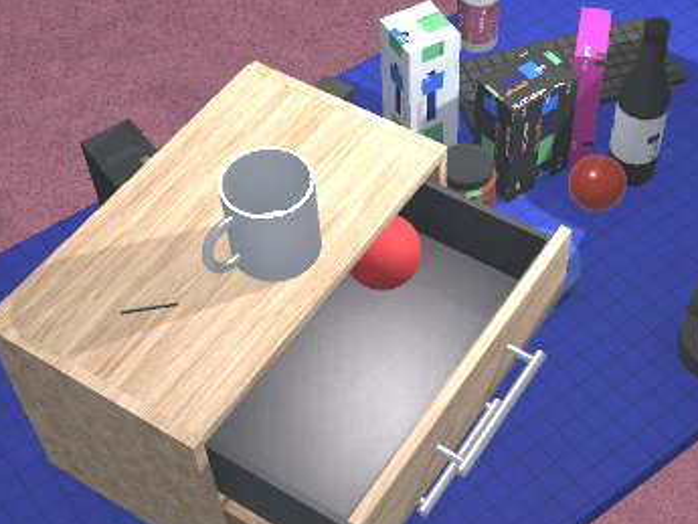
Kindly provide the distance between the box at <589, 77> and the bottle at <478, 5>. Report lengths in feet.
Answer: 0.8 ft
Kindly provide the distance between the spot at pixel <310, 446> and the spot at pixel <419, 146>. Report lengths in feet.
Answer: 1.0 ft
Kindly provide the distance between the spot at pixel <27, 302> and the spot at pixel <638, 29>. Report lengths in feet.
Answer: 3.1 ft
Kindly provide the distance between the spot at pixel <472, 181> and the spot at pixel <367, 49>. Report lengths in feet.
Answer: 5.1 ft
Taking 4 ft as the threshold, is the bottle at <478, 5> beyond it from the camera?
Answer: yes
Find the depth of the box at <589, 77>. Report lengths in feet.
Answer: 4.6 ft
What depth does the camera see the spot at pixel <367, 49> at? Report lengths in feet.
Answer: 9.3 ft
